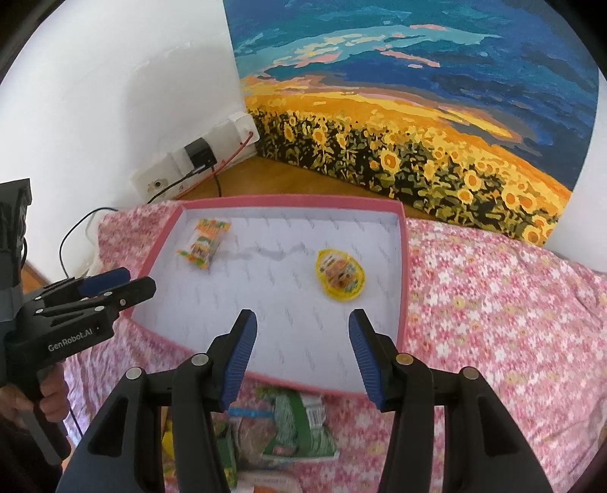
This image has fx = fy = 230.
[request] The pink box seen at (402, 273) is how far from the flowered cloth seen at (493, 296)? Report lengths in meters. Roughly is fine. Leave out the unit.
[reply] 0.11
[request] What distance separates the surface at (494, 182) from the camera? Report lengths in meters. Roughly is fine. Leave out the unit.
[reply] 0.17
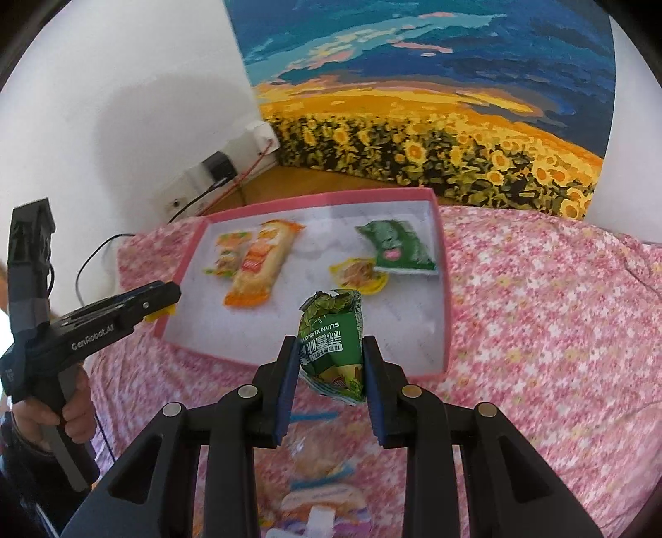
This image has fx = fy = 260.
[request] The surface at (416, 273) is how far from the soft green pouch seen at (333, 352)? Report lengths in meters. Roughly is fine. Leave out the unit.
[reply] 0.13
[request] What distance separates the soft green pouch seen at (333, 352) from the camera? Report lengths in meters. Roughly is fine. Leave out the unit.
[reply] 0.10
